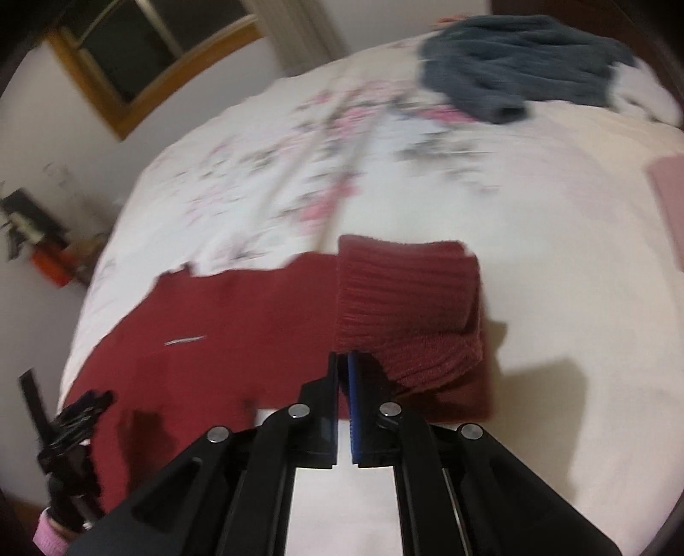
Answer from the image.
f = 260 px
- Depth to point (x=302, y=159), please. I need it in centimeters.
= 44.0
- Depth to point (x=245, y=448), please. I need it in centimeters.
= 6.4
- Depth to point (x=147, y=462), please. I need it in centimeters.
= 23.1
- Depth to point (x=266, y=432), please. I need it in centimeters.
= 6.6
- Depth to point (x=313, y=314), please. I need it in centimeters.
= 23.9
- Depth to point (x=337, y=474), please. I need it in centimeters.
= 16.9
